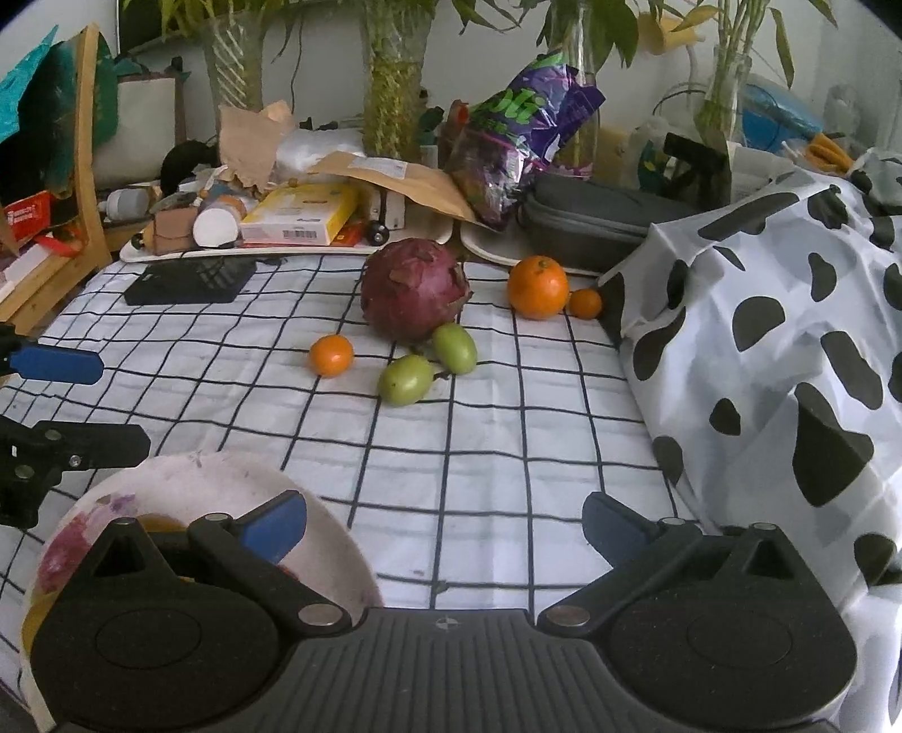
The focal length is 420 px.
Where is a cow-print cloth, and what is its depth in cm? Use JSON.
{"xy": [753, 322], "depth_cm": 24.3}
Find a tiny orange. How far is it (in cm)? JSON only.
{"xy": [330, 357], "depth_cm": 27.5}
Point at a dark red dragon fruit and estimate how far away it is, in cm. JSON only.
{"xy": [415, 288], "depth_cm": 27.1}
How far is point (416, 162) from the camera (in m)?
0.487
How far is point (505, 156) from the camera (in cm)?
38.7
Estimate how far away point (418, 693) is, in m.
0.041
